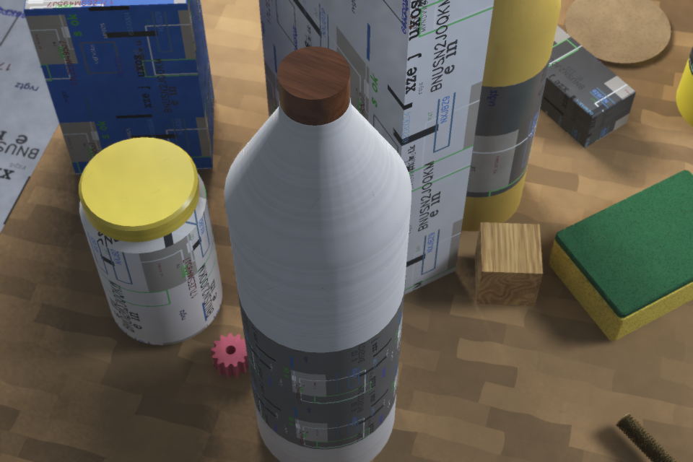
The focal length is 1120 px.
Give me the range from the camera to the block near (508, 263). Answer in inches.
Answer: It's roughly 28.8 in from the lens.
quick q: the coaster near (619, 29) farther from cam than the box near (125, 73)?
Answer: yes
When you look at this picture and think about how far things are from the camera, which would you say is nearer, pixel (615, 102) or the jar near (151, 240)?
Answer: Looks like the jar near (151, 240).
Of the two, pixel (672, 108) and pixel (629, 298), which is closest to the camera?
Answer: Pixel (629, 298) is closer.
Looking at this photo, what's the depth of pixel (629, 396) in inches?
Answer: That's 28.3 in.
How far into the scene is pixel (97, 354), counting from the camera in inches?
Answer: About 29.0 in.
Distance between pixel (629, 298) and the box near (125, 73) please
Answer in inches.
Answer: 14.2 in
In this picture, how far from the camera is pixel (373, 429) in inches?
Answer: Maybe 25.9 in.
